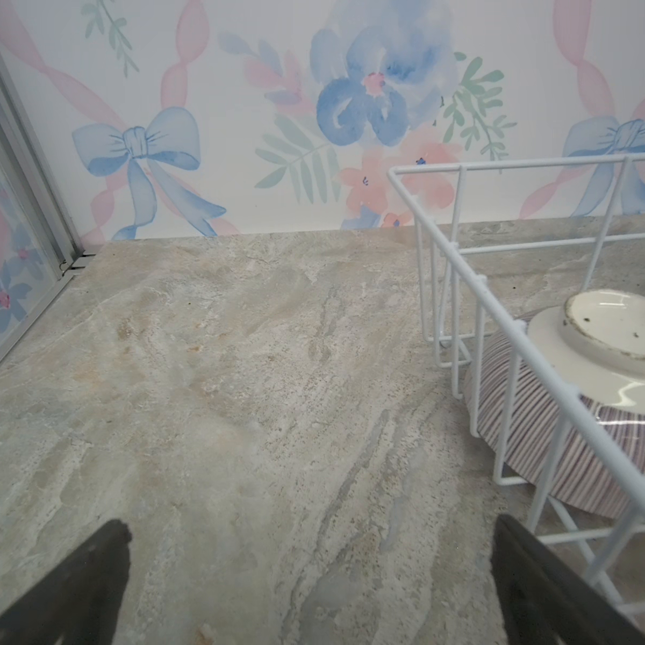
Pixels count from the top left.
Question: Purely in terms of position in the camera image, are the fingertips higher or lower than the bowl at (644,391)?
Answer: lower

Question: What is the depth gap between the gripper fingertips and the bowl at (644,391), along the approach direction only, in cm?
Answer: 5.5 cm

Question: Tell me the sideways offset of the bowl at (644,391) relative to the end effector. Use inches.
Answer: 5.4 in right

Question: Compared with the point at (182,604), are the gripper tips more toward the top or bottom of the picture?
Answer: top

